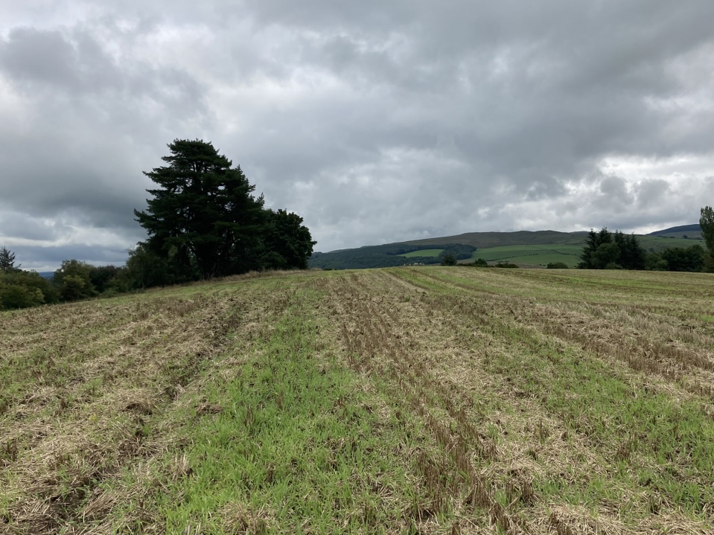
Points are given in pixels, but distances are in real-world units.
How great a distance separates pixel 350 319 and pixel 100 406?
10.1m

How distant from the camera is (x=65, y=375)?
9.37m

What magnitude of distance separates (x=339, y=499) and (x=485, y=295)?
68.6 ft

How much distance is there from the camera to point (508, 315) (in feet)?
54.3

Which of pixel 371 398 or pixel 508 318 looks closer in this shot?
pixel 371 398

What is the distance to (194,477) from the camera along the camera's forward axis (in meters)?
5.18

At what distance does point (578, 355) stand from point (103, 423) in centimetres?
1140

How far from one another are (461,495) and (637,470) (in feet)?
8.58

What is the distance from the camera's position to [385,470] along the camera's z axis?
17.6 ft

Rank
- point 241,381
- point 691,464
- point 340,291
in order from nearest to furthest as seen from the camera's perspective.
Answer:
point 691,464, point 241,381, point 340,291

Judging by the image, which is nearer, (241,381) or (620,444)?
(620,444)

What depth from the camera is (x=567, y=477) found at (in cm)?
520

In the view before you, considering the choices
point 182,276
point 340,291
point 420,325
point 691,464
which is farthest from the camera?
point 182,276

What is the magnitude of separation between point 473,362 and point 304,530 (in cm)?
698

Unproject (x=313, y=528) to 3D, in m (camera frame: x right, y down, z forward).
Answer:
(-0.50, 2.92, 4.29)

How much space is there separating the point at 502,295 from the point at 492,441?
62.6 feet

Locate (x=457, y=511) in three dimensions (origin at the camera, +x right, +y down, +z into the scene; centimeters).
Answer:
(117, 285, 449)

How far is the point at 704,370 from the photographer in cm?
911

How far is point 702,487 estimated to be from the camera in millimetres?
4908

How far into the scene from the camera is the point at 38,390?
325 inches

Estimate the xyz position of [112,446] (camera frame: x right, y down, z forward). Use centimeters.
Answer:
(-389, 283, 595)

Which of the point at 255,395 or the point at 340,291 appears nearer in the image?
the point at 255,395

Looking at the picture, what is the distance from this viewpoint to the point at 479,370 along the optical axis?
31.3ft
